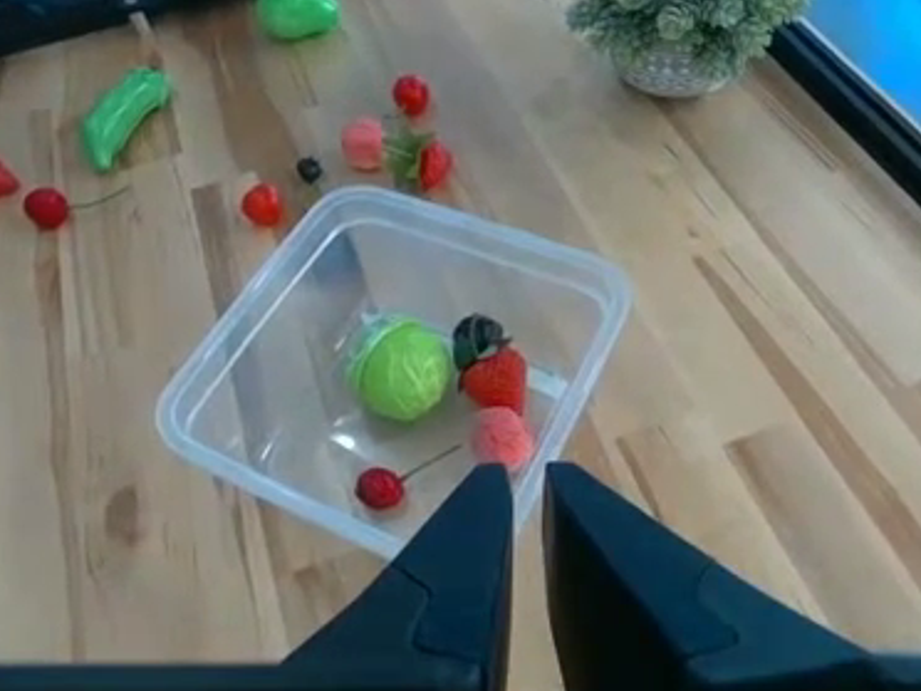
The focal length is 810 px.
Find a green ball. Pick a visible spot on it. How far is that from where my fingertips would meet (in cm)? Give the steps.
Where the fingertips would meet: at (526, 496), depth: about 10.9 cm
Green ball: at (399, 372), depth: about 38.8 cm
Forward = object depth - fingertip depth = 38.8 - 10.9 = 27.9 cm
Right of the fingertips: about -3.4 cm
Down from the fingertips: about -1.2 cm
Straight-line distance = sqrt(forward^2 + right^2 + down^2) = sqrt(27.9^2 + (-3.4)^2 + (-1.2)^2) = 28.1 cm
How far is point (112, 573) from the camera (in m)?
0.38
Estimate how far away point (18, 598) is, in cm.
38.0
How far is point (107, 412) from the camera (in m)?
0.44
